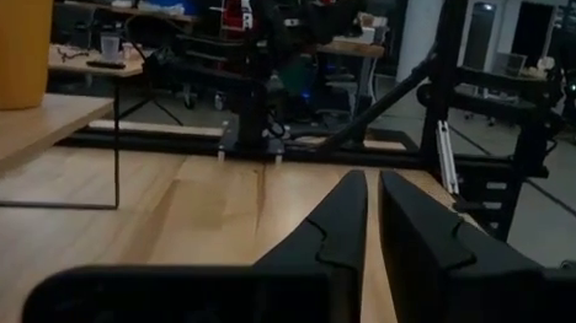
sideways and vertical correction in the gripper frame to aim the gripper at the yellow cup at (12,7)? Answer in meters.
Move 0.325 meters to the left and 0.030 meters up.
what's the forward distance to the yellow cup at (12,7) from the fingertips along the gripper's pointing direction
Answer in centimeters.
Still 29.2 centimeters.
